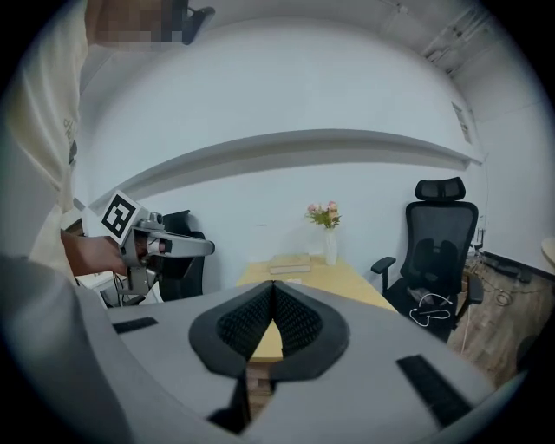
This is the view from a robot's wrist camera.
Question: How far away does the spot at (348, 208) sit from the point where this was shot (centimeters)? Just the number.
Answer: 81

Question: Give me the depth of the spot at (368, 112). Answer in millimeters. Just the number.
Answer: 583

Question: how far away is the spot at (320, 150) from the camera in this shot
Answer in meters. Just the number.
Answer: 0.77

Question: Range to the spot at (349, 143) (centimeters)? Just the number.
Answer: 76

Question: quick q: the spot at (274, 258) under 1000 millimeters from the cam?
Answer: yes

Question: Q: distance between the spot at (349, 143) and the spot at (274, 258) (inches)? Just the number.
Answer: 37

